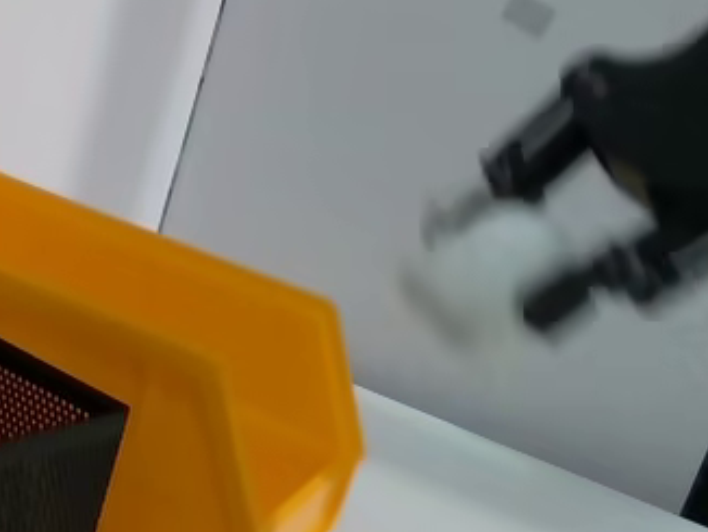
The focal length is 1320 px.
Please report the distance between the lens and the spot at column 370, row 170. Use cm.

90.5

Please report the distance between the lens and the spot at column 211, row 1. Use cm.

88.3

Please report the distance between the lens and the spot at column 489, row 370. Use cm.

91.0

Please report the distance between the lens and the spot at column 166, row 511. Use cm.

47.1

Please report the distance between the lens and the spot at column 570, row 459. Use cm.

90.8

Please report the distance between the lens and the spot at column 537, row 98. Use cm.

87.6

